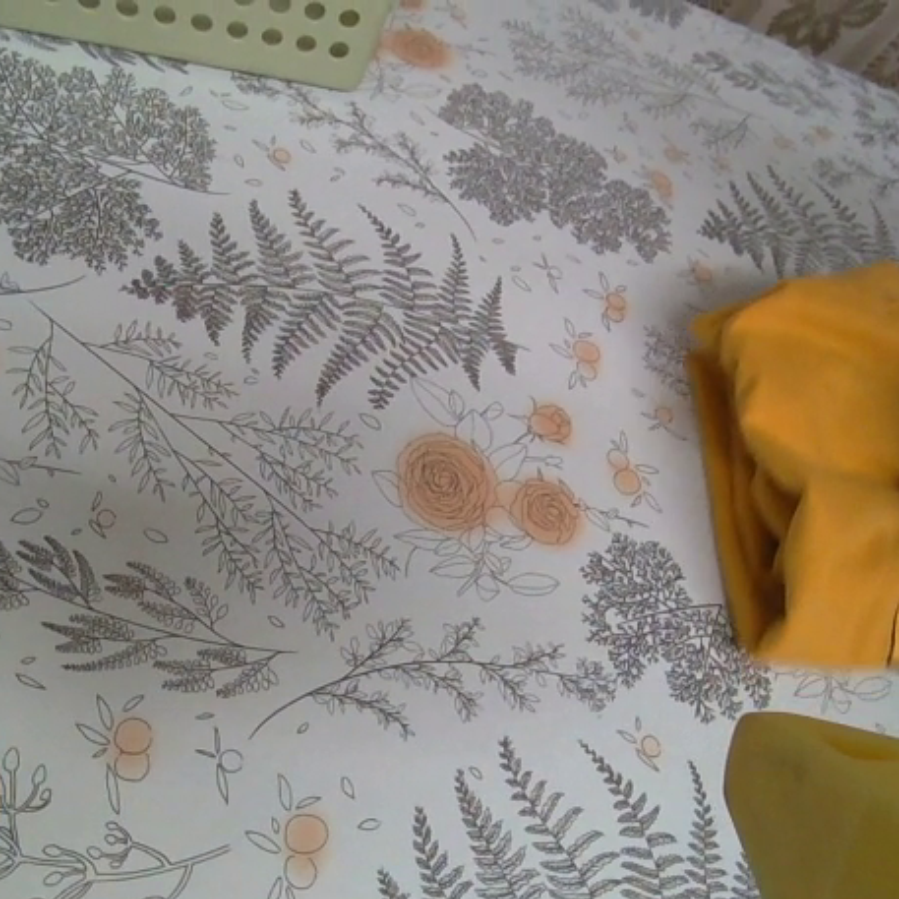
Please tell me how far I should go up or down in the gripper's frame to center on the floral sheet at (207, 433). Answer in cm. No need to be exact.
3 centimetres down
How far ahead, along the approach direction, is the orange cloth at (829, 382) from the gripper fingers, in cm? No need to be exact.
About 22 centimetres
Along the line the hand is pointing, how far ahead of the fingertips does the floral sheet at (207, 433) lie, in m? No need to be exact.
About 0.18 metres
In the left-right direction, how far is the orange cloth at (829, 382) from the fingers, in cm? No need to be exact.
19 centimetres right
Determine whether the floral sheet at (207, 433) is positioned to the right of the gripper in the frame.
No
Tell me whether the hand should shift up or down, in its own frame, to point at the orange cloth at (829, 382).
Down
